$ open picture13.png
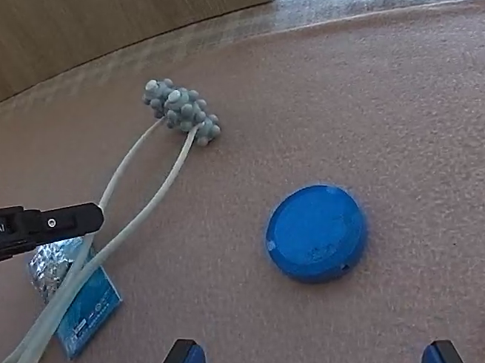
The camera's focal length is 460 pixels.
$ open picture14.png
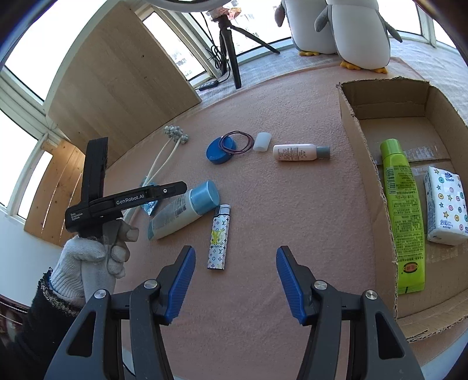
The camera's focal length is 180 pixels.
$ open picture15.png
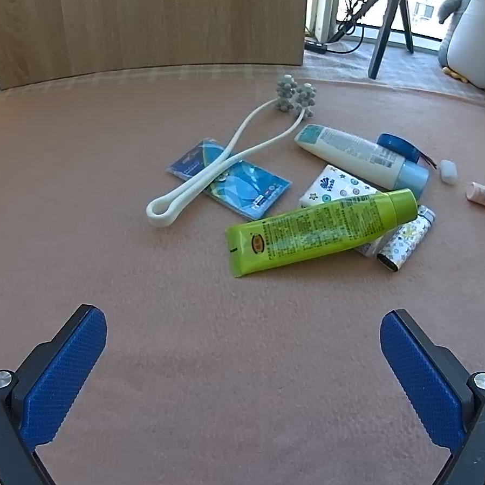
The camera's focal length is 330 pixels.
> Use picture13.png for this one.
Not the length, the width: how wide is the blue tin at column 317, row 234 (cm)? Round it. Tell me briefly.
Probably around 5 cm.
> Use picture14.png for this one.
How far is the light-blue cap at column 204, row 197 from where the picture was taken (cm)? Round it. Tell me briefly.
Estimated at 23 cm.
